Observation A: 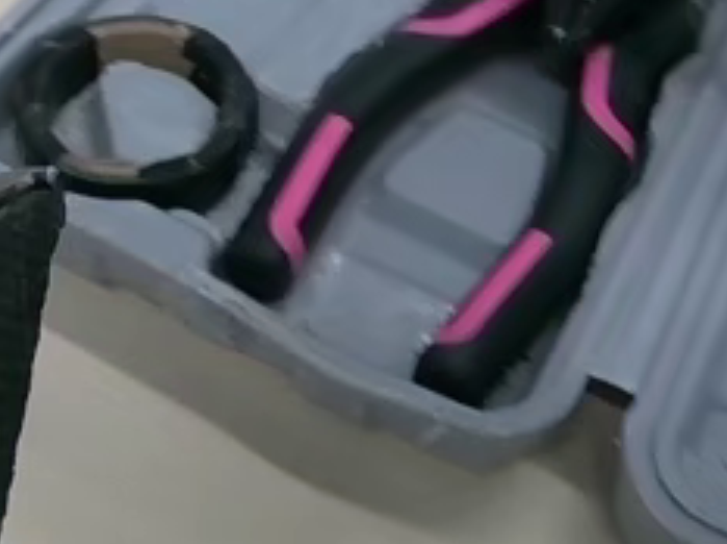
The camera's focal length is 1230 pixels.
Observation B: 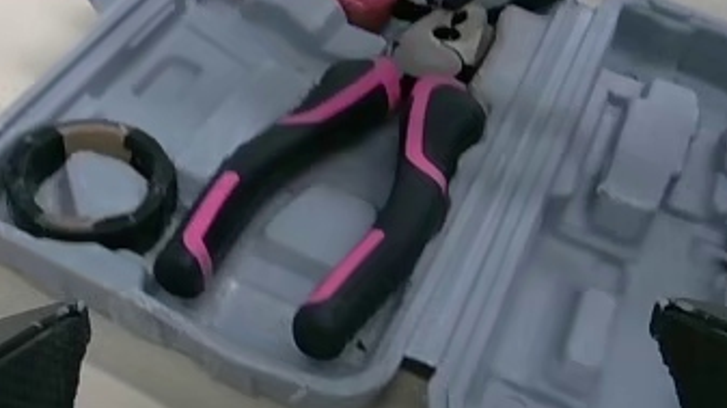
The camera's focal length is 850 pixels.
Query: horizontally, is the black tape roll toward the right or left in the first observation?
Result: Left
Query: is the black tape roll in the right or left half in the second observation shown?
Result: Left
